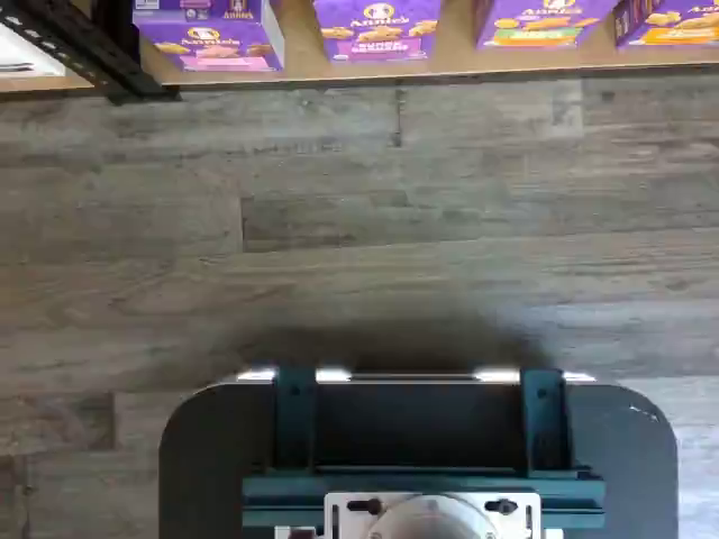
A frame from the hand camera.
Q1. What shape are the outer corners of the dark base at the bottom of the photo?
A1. The corners of the dark base are rounded.

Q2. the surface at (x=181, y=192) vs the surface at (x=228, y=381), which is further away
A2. the surface at (x=181, y=192)

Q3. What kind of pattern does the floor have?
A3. Wood grain planks

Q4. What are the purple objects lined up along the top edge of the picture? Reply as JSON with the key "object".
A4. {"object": "Annie's snack boxes"}

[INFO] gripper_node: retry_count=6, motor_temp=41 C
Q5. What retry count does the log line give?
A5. The log line gives a retry count of 6.

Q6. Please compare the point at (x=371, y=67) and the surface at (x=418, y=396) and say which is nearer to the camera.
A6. the surface at (x=418, y=396)

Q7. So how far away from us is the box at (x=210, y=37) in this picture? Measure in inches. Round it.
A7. 30 inches

